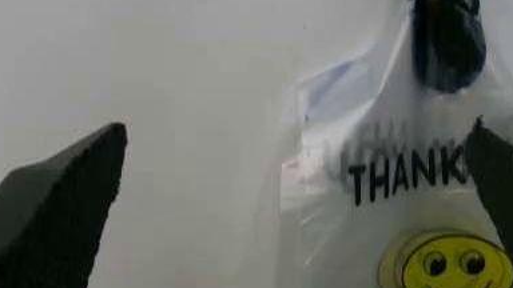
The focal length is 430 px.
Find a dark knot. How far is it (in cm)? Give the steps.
Position in the image: (444, 3)
Edges: (412, 1), (478, 1)
Size in the image = 478 - 412 = 66 px
Real size ≈ 6.0 cm
Distance from the camera = focal length · real size / size in the image = 430 · 6.0 / 66 = 39.1 cm
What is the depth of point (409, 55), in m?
0.412
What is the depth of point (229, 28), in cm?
40.0
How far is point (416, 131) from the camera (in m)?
0.425
